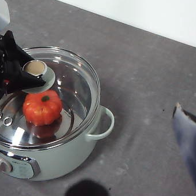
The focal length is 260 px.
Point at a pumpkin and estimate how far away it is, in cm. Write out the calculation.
Location: (42, 106)
Endpoints: (23, 112), (62, 104)
Size in the image = √((62 - 23)² + (112 - 104)²) = 40 px
True size ≈ 8.0 cm
Distance from the camera = focal length × true size / size in the image = 260 × 8.0 / 40 = 52.0 cm
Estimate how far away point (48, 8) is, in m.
0.982
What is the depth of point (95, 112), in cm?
47.9
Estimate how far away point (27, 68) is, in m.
0.476
